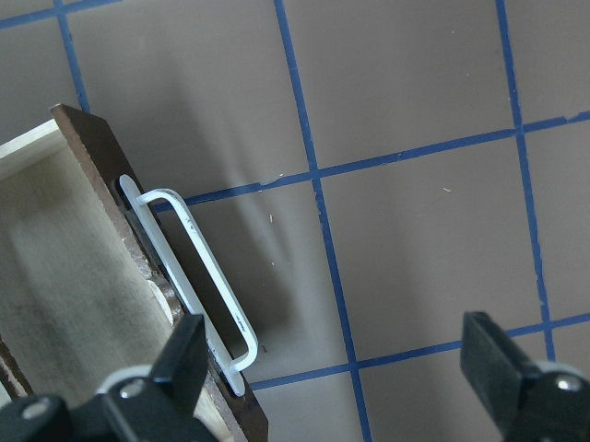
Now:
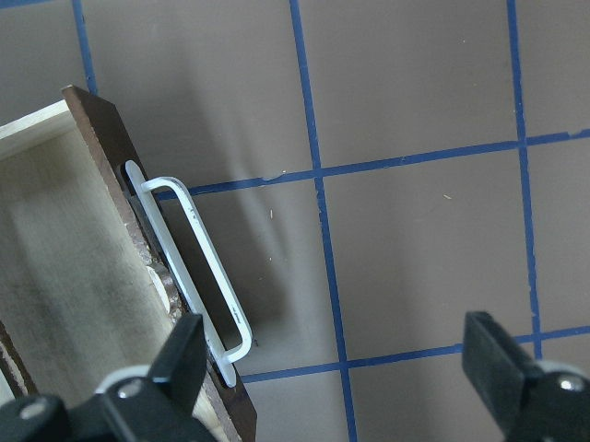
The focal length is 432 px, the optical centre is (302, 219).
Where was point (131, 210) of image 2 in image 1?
[127, 224]
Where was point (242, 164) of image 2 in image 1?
[239, 170]
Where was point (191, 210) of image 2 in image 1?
[188, 220]
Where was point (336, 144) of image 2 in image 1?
[331, 144]
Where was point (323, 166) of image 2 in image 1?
[319, 167]
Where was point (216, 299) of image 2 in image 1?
[221, 308]
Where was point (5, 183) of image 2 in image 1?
[1, 205]
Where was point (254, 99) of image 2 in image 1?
[246, 105]
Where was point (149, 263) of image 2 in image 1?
[149, 277]
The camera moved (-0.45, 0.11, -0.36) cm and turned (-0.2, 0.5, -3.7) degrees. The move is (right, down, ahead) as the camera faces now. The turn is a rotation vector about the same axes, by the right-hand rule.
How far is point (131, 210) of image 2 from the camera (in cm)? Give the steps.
Match in image 1: (127, 224)
Lens distortion: small
Without the rotation = (127, 224) rotated by (0.2, -0.5, 3.7) degrees = (123, 211)
Shift in x = 123 - 131 = -8 px, too small to triangulate
Depth ≈ 31.9 cm
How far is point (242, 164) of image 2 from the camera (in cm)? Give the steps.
Match in image 1: (239, 170)
Lens distortion: small
Without the rotation = (239, 170) rotated by (0.2, -0.5, 3.7) degrees = (238, 164)
Shift in x = 238 - 242 = -4 px, too small to triangulate
Depth ≈ 49.1 cm
